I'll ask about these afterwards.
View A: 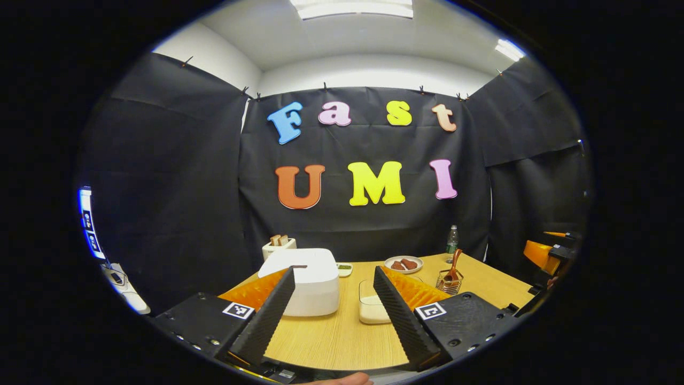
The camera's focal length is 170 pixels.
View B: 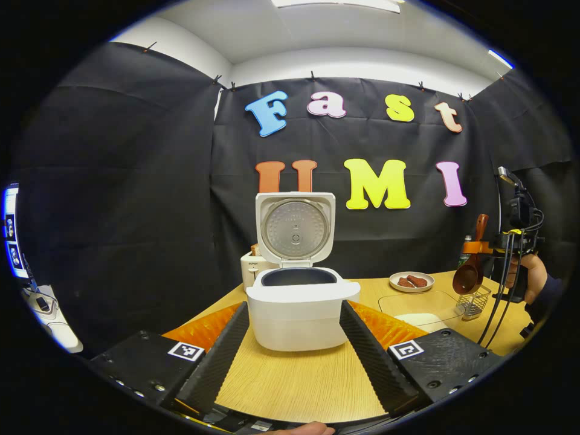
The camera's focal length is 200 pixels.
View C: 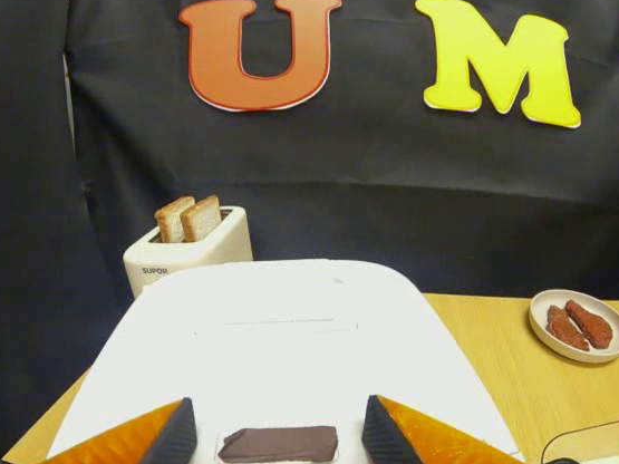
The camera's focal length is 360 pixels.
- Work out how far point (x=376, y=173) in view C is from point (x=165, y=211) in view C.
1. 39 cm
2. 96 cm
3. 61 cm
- 1
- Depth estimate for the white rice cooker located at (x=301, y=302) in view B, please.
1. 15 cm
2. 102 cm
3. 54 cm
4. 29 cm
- 4
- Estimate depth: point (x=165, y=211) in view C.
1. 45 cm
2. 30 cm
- 1
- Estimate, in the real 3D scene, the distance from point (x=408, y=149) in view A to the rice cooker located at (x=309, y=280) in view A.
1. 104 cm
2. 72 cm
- 1
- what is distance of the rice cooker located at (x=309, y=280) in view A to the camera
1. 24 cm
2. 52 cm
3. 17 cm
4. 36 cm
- 4
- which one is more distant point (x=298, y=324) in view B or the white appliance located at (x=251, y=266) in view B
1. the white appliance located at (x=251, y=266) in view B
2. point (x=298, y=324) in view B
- 1
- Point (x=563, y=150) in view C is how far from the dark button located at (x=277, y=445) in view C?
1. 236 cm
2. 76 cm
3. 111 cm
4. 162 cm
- 2
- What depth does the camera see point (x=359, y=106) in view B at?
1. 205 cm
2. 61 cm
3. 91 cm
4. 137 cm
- 3
